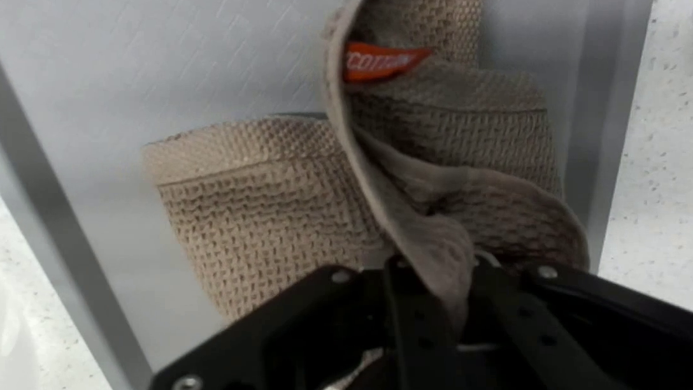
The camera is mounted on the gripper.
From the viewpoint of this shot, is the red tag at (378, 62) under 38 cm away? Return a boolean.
True
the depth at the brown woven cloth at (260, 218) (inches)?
6.3 in
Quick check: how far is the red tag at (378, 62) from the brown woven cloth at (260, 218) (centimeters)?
6.7 cm
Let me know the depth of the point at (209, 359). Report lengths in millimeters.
89 mm
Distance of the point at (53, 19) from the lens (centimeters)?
19.2 cm
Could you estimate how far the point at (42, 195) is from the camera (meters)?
0.222 m
